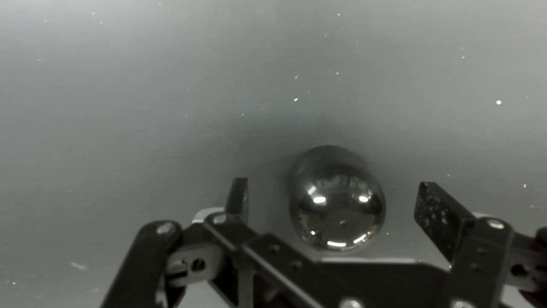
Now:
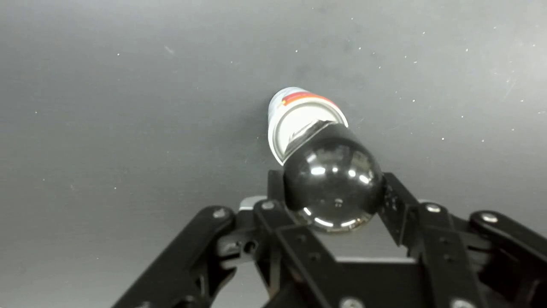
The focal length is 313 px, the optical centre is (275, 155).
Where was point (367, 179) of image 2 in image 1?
moved
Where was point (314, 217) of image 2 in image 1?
moved
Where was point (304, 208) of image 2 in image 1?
moved
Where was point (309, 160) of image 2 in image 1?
moved
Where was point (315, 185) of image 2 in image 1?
moved
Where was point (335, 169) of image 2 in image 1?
moved
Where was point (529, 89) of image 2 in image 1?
out of view
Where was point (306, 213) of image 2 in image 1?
moved
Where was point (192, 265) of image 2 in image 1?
on the gripper
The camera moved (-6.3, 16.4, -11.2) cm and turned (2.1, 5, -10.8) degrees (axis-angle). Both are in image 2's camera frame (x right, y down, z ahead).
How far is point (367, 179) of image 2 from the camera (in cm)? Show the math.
Same point in image 1: it moved, so can't triangulate
Depth by eye ~ 15.1 cm
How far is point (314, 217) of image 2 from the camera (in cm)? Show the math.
Same point in image 1: it moved, so can't triangulate
Depth by eye ~ 15.1 cm
